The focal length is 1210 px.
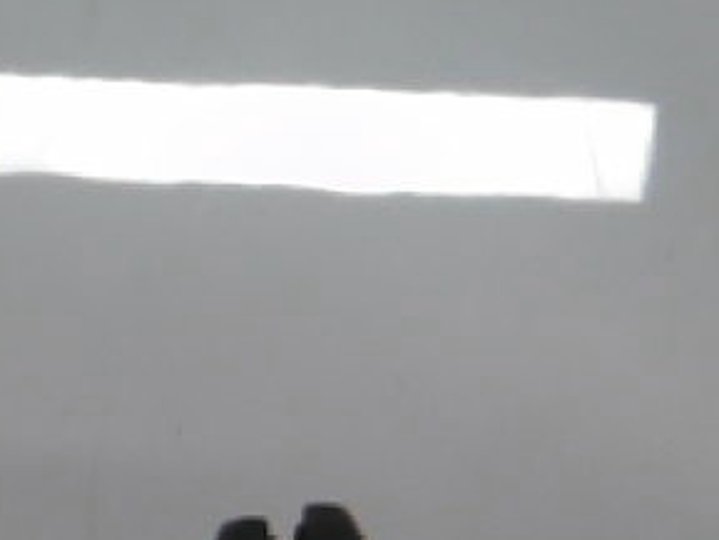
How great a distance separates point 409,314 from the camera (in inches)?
10.14

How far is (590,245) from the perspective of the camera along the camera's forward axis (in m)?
0.268

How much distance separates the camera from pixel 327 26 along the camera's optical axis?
0.278 m

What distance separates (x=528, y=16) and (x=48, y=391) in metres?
0.138

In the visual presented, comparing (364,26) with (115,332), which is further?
(364,26)

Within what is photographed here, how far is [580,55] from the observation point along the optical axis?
283 millimetres

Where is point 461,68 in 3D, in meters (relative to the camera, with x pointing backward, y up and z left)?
(-0.278, 0.046, -0.023)

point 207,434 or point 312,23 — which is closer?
point 207,434

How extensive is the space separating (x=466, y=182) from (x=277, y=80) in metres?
0.048

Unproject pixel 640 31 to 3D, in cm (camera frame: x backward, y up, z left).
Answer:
(-28.7, 5.5, -6.5)

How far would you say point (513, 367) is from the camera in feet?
0.842

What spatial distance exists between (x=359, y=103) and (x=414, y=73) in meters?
0.015

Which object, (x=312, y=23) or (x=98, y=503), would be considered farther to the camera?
(x=312, y=23)

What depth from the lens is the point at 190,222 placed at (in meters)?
0.258

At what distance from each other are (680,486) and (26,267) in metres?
0.142

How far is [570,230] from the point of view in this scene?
0.269 meters

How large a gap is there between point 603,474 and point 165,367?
0.092m

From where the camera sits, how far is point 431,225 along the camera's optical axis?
0.869ft

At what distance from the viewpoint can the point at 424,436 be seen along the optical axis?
250 mm

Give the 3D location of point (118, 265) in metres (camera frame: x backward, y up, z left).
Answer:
(-0.253, 0.001, 0.051)
